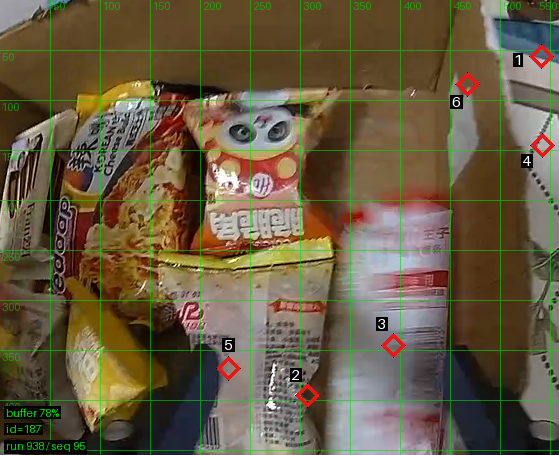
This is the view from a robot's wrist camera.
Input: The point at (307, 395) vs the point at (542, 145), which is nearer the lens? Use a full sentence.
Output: The nearer to the camera, of the point at (307, 395) and the point at (542, 145), is the point at (307, 395).
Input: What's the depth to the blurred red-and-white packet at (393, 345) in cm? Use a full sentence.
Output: The range from the camera to the blurred red-and-white packet at (393, 345) is 17.0 centimetres.
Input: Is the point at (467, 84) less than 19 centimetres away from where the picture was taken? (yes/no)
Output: yes
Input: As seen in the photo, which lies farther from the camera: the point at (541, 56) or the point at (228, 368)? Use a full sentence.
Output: Comparing the point at (228, 368) and the point at (541, 56), the more distant object is the point at (541, 56).
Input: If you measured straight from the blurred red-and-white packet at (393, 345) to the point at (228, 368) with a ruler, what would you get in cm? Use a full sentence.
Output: The blurred red-and-white packet at (393, 345) and the point at (228, 368) sit about 7.6 centimetres from each other.
